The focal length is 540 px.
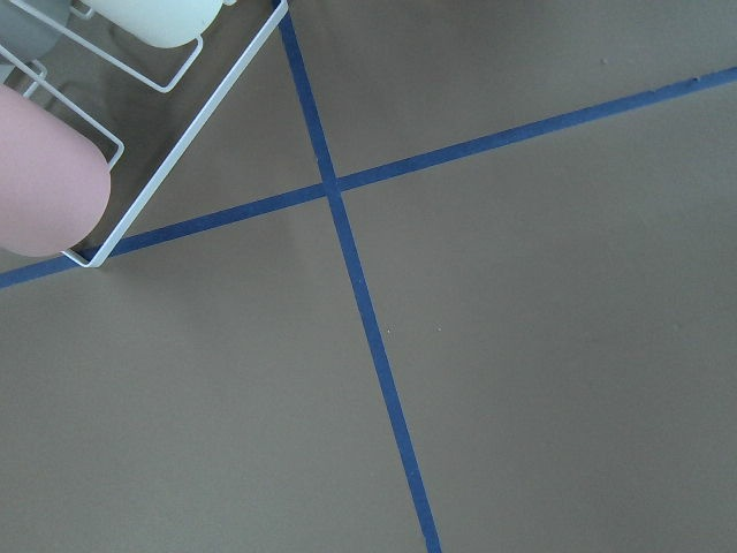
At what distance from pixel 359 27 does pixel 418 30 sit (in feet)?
0.133

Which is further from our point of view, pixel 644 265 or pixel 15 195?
pixel 644 265

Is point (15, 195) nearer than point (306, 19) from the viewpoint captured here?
Yes

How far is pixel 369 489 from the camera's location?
14.71 inches

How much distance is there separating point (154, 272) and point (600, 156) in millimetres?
320

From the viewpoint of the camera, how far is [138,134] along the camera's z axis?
1.211 ft

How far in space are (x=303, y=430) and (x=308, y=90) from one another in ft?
0.773

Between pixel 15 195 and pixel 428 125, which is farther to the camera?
pixel 428 125

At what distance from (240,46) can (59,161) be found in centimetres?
15.3

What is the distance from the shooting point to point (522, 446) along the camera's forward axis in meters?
0.374

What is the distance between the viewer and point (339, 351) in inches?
14.67

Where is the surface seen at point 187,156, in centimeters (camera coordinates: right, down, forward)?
(-12.6, -8.5, 37.1)

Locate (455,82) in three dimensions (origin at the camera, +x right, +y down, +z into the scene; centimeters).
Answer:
(6.0, -13.7, 37.1)

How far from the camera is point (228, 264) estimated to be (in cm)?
37.1

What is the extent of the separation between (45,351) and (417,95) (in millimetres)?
314

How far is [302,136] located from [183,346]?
0.548ft

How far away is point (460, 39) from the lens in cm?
37.1

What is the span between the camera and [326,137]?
1.218 ft

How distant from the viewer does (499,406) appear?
0.374 m

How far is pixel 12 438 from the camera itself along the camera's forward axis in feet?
1.219

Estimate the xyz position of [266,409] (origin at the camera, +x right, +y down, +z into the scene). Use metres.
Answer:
(-0.071, 0.090, 0.373)
